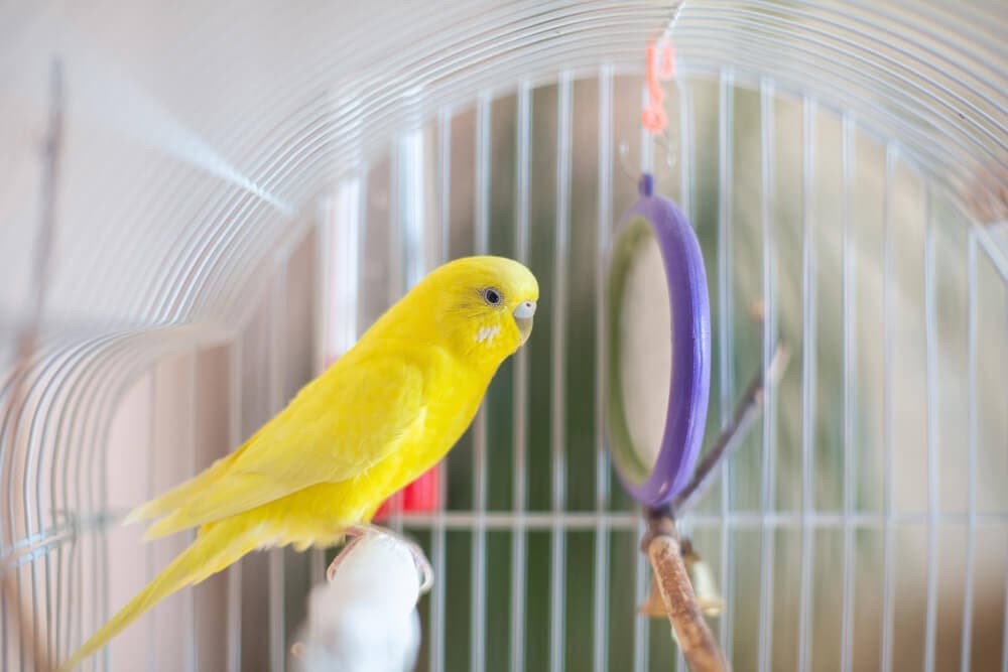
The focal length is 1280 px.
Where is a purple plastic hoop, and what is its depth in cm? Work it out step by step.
Position in the image: (684, 353)
Edges: (651, 177), (666, 501)
Span in pixels = √((666 - 651)² + (501 - 177)²) = 324 px
True span ≈ 10.3 cm
Depth = focal length × true span / span in pixels = 1280 × 10.3 / 324 = 40.7 cm
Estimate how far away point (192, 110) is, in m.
0.403
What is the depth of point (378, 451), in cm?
43.0
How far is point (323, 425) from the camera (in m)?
0.430
